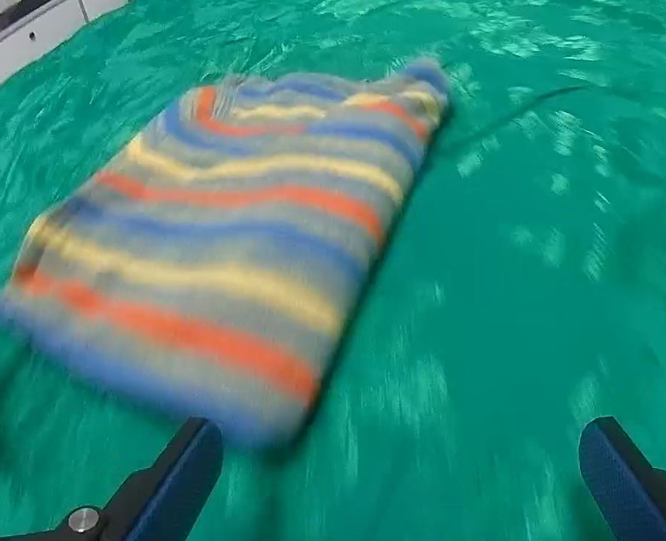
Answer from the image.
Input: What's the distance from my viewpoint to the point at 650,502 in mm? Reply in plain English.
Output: 61 millimetres from the camera.
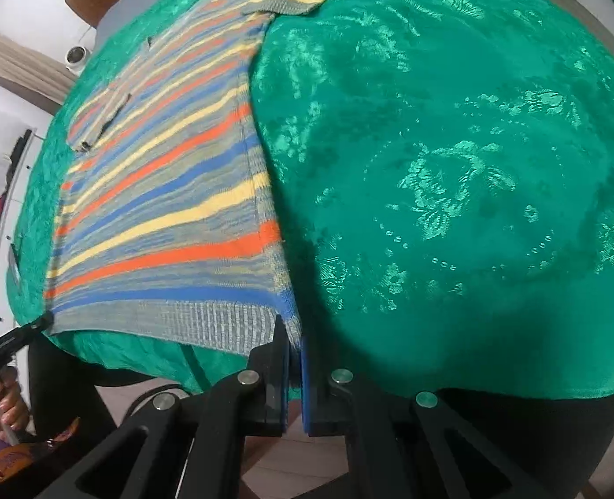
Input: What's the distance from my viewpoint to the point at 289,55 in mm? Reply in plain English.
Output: 177 millimetres from the camera.
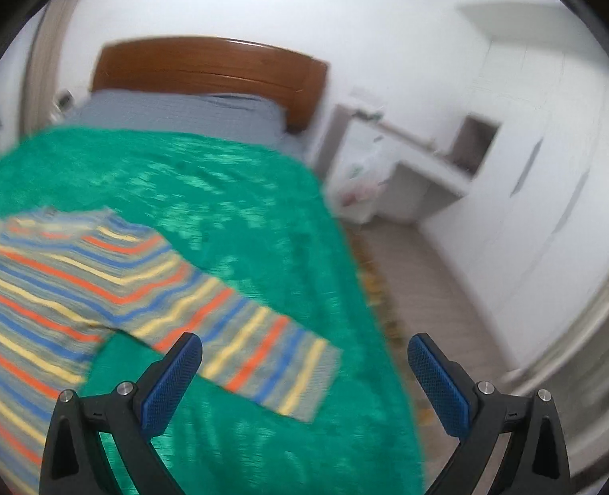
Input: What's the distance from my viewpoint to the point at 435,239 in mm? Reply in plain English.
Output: 2069 millimetres from the camera.
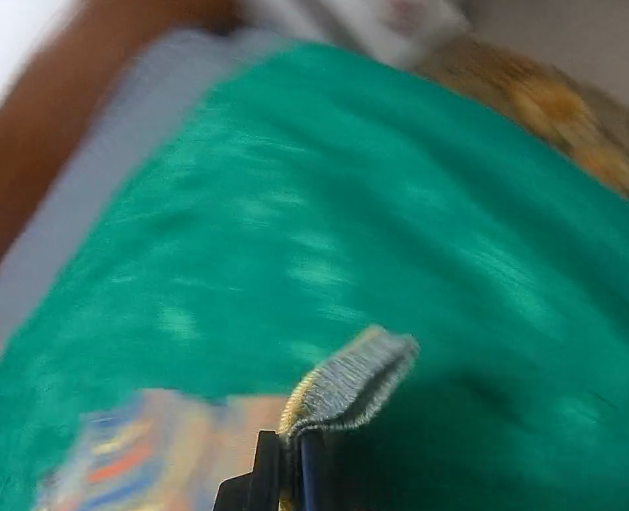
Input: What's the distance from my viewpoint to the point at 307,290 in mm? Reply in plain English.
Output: 286 millimetres from the camera.
